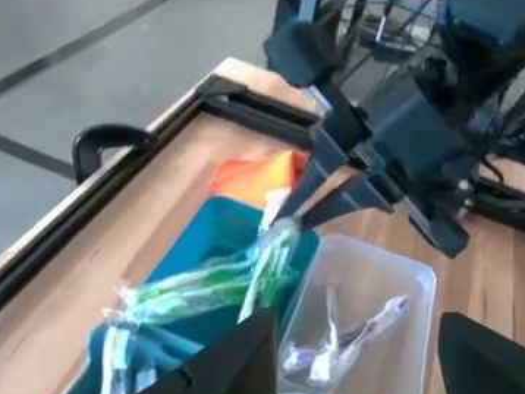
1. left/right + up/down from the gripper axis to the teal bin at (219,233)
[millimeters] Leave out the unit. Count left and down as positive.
(+121, +100)
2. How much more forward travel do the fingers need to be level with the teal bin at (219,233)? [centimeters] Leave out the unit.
40.7
